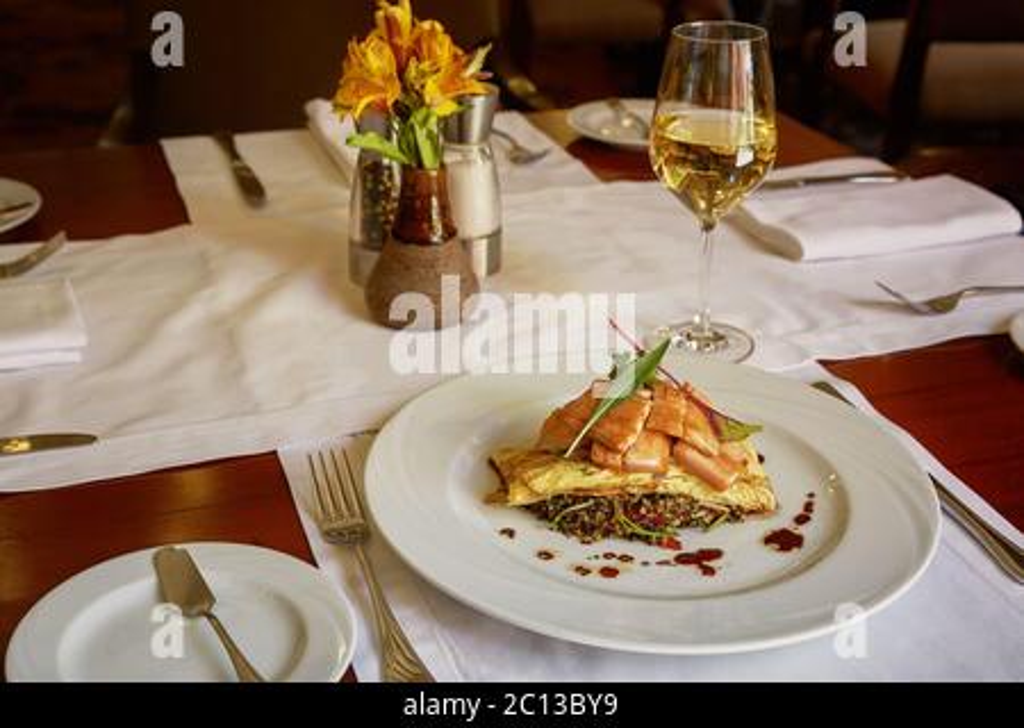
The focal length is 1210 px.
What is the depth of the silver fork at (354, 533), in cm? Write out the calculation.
Edge pixels: (317, 449), (404, 682)
Actual size ≈ 16.3 cm
Size in pixels = √((404 − 317)² + (682 − 449)²) = 249 px
Depth = focal length × actual size ÷ size in pixels = 1210 × 16.3 ÷ 249 = 79.2 cm
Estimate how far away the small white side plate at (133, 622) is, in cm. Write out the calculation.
Edge pixels: (15, 626), (356, 626)
Actual size ≈ 18.9 cm
Size in pixels = 356 − 15 = 341 px
Depth = focal length × actual size ÷ size in pixels = 1210 × 18.9 ÷ 341 = 67.1 cm
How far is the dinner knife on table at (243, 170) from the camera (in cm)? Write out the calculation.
Edge pixels: (222, 131), (261, 208)
Actual size ≈ 10.2 cm
Size in pixels = √((261 − 222)² + (208 − 131)²) = 86 px
Depth = focal length × actual size ÷ size in pixels = 1210 × 10.2 ÷ 86 = 143.5 cm
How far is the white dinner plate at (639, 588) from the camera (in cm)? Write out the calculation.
Edge pixels: (365, 506), (939, 506)
Actual size ≈ 36.2 cm
Size in pixels = 939 − 365 = 574 px
Depth = focal length × actual size ÷ size in pixels = 1210 × 36.2 ÷ 574 = 76.3 cm
